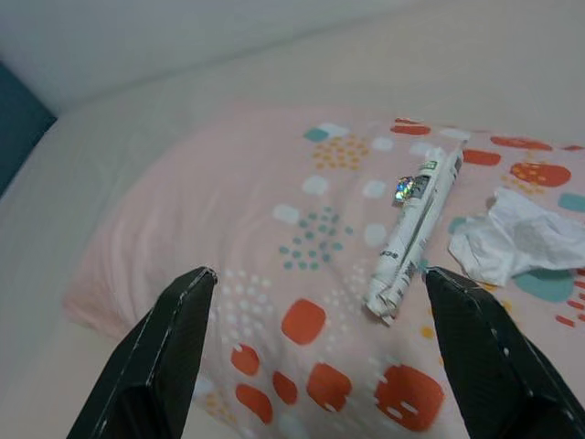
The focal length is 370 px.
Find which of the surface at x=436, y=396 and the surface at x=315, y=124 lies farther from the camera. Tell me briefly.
I think the surface at x=315, y=124.

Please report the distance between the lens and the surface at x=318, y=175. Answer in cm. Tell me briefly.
Its depth is about 34.2 cm.

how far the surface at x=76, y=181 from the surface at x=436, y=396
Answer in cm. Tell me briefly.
Around 85.2 cm, point to point.

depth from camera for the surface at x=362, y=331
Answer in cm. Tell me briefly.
24.6 cm.

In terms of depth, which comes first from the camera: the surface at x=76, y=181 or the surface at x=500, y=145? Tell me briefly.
The closer one is the surface at x=500, y=145.

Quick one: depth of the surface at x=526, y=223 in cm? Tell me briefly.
22.6 cm from the camera.

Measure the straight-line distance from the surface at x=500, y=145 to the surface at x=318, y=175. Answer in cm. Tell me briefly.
Straight line: 15.7 cm.

